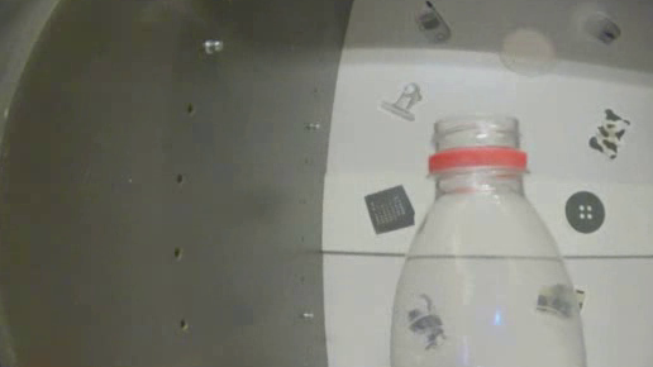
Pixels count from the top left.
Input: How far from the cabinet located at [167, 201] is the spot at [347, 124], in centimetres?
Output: around 26 cm
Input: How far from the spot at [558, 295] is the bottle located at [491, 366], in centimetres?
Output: around 3 cm
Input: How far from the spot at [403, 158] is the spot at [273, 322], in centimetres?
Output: around 21 cm
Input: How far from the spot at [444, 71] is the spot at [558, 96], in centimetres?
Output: around 13 cm
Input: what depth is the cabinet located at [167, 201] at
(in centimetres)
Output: around 17 cm
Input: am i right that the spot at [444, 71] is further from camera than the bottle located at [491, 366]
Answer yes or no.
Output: yes
